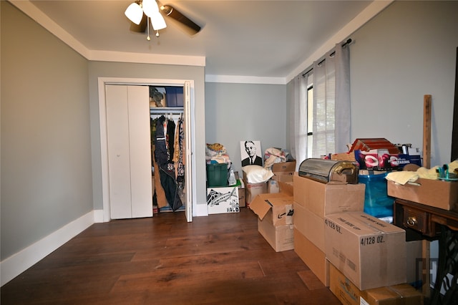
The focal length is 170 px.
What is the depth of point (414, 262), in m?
1.13
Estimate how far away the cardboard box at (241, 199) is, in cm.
295.7
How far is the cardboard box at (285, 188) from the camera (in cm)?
203.3
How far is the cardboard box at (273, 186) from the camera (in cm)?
285.7
